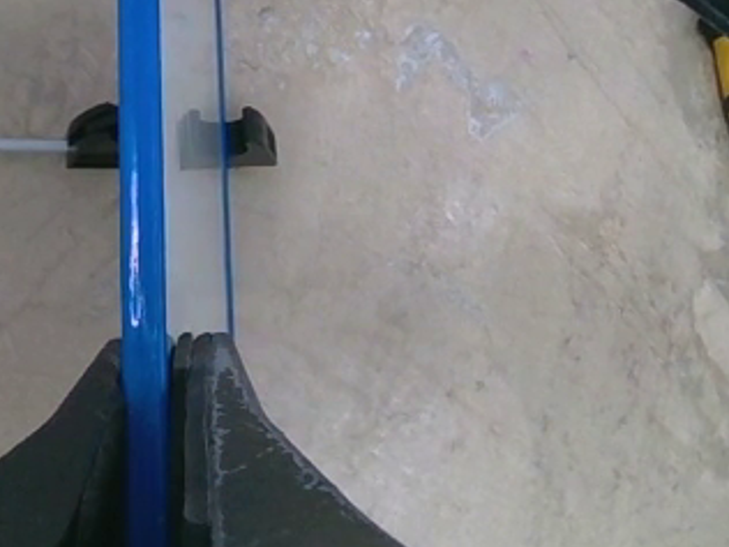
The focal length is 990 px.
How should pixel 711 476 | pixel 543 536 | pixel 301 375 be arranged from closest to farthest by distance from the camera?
1. pixel 301 375
2. pixel 543 536
3. pixel 711 476

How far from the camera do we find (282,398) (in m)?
0.354

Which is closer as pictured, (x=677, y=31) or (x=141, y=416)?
(x=141, y=416)

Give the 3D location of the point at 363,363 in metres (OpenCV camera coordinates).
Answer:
(-0.002, 0.032, 0.369)

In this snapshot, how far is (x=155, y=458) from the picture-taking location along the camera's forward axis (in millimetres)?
111

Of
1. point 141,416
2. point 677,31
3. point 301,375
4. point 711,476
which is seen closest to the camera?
point 141,416

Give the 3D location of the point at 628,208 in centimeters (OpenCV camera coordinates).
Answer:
(10.8, -2.8, 43.0)

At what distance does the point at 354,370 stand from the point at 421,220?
0.065 metres

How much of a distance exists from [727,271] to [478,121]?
0.420ft

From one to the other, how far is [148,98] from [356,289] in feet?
0.820

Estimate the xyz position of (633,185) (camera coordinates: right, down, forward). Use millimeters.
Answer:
(111, -38, 433)

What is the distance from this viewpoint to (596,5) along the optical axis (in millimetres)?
443

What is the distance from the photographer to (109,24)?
0.351 metres

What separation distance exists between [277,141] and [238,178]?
0.073ft

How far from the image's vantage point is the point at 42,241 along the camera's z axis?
0.328m

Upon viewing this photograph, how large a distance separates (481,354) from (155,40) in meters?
0.279

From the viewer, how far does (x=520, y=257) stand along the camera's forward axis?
1.325 feet

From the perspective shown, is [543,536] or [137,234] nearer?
[137,234]

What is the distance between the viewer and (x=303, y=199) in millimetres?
370

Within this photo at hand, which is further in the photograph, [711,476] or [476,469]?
[711,476]

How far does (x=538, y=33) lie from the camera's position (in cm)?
42.7

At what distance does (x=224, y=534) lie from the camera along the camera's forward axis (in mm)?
81

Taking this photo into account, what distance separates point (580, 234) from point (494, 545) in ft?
0.419
